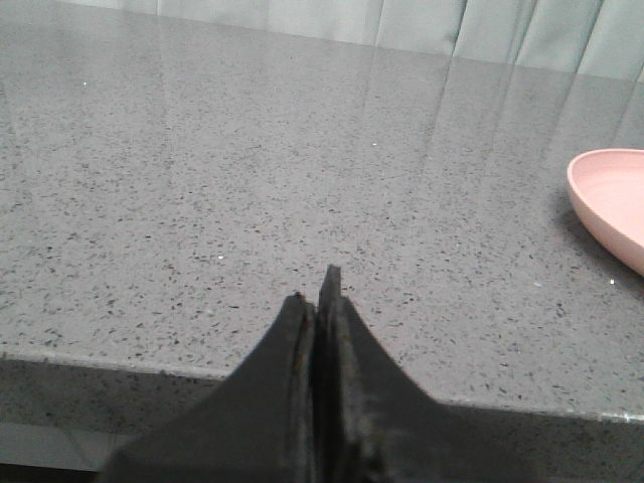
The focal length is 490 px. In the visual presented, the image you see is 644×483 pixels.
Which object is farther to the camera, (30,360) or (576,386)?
(576,386)

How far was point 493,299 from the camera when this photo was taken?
0.770 feet

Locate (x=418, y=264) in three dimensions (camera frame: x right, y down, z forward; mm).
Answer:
(49, 23, 252)

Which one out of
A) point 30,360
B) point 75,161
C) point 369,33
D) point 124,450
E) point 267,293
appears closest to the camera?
point 124,450

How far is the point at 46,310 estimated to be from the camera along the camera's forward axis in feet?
0.632

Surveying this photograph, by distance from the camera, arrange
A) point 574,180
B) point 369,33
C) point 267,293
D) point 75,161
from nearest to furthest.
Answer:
point 267,293
point 75,161
point 574,180
point 369,33

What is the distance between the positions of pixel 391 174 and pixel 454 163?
0.061 metres

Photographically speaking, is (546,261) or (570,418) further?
(546,261)

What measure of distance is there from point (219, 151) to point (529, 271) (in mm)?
209

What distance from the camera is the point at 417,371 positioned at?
0.620ft

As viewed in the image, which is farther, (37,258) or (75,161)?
(75,161)

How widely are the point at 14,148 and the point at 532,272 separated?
0.310m

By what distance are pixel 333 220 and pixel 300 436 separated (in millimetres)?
202

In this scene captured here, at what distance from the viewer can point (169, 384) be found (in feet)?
0.581

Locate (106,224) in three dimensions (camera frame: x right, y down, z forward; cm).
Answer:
(-10.8, 0.3, 24.7)

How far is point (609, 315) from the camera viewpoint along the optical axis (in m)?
0.235

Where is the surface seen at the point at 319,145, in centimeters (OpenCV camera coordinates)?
(-0.3, -5.6, 37.1)

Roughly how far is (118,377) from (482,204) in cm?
23.6

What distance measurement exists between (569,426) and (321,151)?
237mm

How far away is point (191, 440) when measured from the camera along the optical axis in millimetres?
60

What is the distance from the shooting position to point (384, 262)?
0.250 metres

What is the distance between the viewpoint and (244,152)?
34.3 centimetres

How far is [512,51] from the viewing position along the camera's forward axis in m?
0.726
